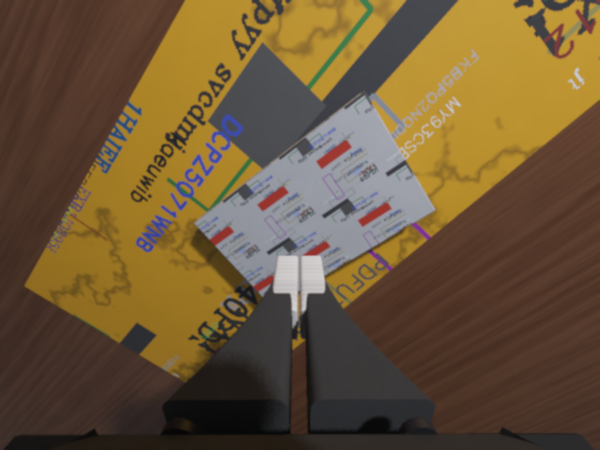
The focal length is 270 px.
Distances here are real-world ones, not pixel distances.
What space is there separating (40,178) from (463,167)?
0.329 meters

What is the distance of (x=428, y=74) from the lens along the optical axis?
17.4cm

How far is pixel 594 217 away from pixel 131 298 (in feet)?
1.304

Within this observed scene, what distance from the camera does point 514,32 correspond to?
164mm

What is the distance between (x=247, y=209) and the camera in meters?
0.190

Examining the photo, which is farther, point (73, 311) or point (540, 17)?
point (73, 311)

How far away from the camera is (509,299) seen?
23.8cm

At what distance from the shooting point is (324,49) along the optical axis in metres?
0.172

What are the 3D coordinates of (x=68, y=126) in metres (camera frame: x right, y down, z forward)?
(-0.172, -0.074, 0.200)

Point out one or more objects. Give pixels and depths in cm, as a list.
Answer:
- box [320,199]: 18.4 cm

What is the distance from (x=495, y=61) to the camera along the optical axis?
0.170m

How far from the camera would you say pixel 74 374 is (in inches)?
11.92

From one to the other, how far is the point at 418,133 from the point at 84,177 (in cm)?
25.8

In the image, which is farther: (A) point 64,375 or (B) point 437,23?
(A) point 64,375

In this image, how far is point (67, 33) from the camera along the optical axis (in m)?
0.177

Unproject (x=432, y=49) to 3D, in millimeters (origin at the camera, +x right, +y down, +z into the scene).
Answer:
(84, -111, 169)

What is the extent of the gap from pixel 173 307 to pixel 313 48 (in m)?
0.247
